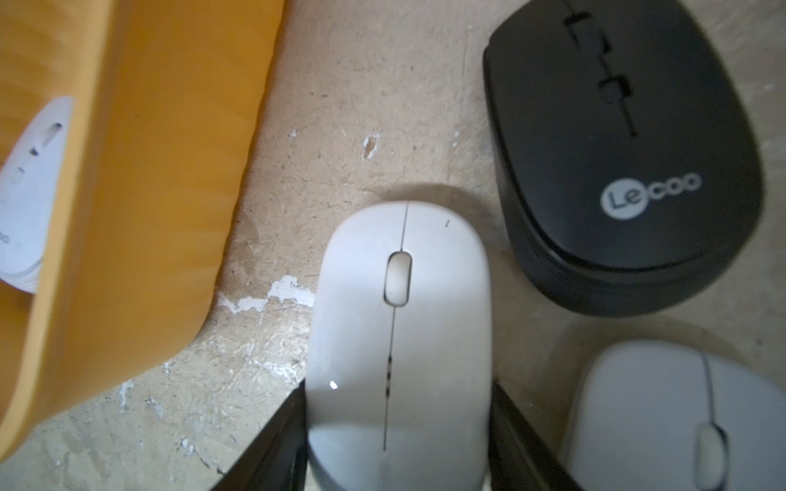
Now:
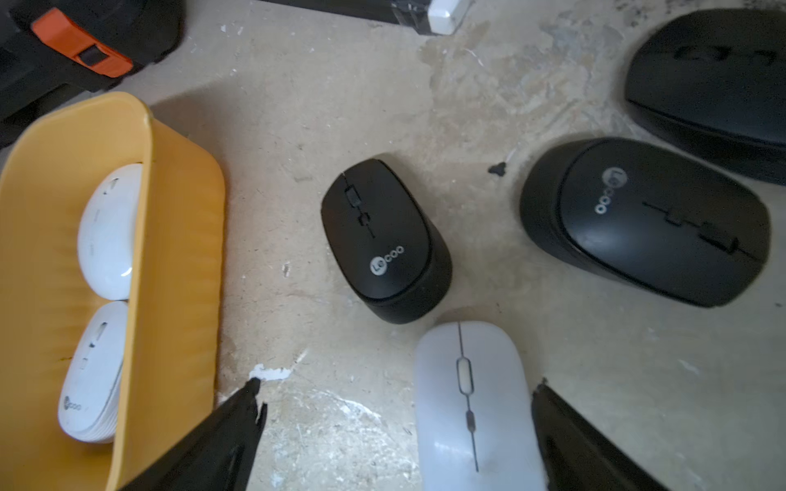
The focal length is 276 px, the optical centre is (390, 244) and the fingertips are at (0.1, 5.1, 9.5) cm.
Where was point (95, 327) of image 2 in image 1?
[43, 126]
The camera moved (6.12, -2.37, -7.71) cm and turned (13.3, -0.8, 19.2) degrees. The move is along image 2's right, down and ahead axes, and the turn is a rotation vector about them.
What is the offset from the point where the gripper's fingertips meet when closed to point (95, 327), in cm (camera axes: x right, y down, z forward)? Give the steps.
Match in image 1: (43, 126)
Lens distortion: small
With the camera's turn undone = (43, 126) rotated by (-13.3, 0.8, -19.2) degrees = (52, 308)
Shift in x = 52 - 95 = -43 px
Pixels from centre = 52 - 390 = -338 px
Depth = (focal length * move right - pixels from centre * move ahead) / shift = (276 * 6.12 - (-338) * (-7.71)) / (-43) = (1689.12 - 2605.98) / (-43) = -916.86 / (-43) = 21.3 cm
Right of the camera: about -22.8 cm
Down from the camera: about 6.0 cm
From the fingertips = (right, down, depth) - fingertips = (-22.8, 6.0, 21.3) - (0.1, 5.1, 9.5) = (-22.9, 0.9, 11.8) cm
Would the fingertips close on that exact spot? no
